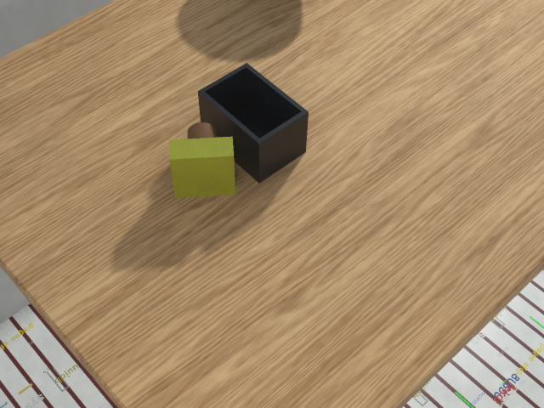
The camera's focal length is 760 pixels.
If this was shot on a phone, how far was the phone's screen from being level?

38°

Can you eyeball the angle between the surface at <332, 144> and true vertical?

90°

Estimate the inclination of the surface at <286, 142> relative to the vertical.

0°

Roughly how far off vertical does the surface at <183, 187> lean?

0°

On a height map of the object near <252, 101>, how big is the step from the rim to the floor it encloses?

2.3 in

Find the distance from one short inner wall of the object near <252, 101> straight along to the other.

3.6 in

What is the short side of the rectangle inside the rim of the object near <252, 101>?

2.3 in

